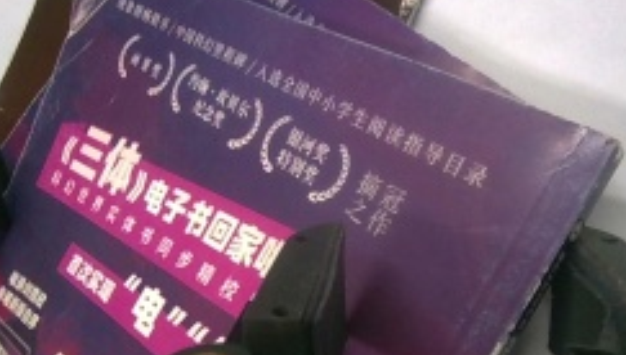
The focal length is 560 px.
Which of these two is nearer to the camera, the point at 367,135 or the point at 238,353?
the point at 238,353

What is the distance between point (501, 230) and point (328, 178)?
0.121ft

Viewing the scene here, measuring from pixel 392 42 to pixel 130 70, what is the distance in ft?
0.316

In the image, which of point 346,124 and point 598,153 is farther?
point 346,124

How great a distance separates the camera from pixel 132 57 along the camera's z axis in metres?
0.184

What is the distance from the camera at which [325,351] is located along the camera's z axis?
2.95 inches

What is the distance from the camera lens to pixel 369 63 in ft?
0.361

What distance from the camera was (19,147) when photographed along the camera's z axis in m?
0.221

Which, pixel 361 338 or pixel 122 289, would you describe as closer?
pixel 361 338

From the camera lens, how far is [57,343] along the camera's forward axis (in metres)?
0.171

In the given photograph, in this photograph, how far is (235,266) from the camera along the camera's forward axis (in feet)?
0.405

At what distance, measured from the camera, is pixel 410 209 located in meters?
0.094

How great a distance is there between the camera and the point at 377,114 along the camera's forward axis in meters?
0.104

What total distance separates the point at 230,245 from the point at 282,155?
2.4cm

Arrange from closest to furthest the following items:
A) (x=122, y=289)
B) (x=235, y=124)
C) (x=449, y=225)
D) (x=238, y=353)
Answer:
(x=238, y=353) → (x=449, y=225) → (x=235, y=124) → (x=122, y=289)

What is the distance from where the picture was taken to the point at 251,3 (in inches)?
6.13

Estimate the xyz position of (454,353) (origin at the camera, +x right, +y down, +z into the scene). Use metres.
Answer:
(0.022, 0.028, 0.083)

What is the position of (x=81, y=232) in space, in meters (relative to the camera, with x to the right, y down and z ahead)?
(-0.068, 0.017, 0.178)

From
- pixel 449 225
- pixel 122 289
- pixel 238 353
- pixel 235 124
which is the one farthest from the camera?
pixel 122 289

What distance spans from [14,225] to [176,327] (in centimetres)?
9.6

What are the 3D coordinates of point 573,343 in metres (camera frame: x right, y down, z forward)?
(0.037, 0.024, 0.073)

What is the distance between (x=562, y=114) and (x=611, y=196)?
0.021m
